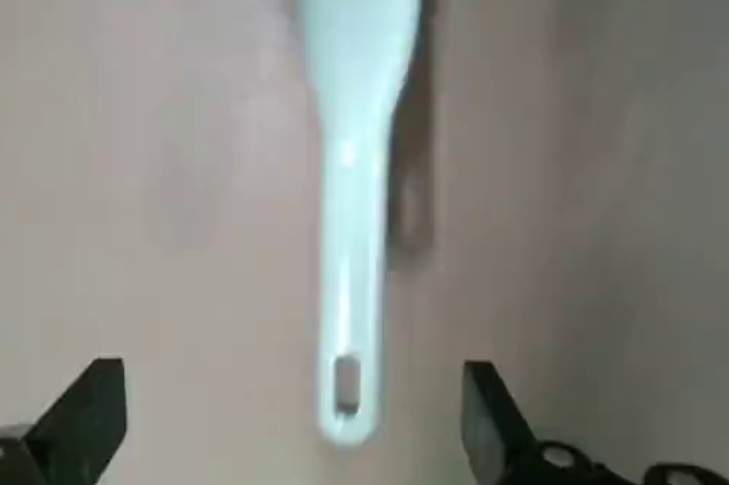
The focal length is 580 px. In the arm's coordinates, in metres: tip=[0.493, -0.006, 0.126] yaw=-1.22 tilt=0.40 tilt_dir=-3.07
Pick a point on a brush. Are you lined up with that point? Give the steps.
Brush: pixel (355, 101)
Going straight down, the gripper lands at: (328, 236)
Gap right in the image ~ 0.009 m
Gap up in the image ~ 0.050 m
Image right, in the arm's axes = (cos(yaw), sin(yaw)) = (cos(-1.22), sin(-1.22)) = (0.344, -0.939)
Image up, in the arm's axes = (-sin(yaw), cos(yaw)) = (0.939, 0.344)
Move = gap right * image right + gap up * image up = 0.009 * (0.344, -0.939) + 0.050 * (0.939, 0.344) = (0.050, 0.009) m
New position = tip + move = (0.493, -0.006) + (0.050, 0.009) = (0.543, 0.003) m
Length of the move = sqrt(0.050**2 + 0.009**2) = 0.051 m
Lined up (within 0.02 m)? 0.051 >= 0.02, so no
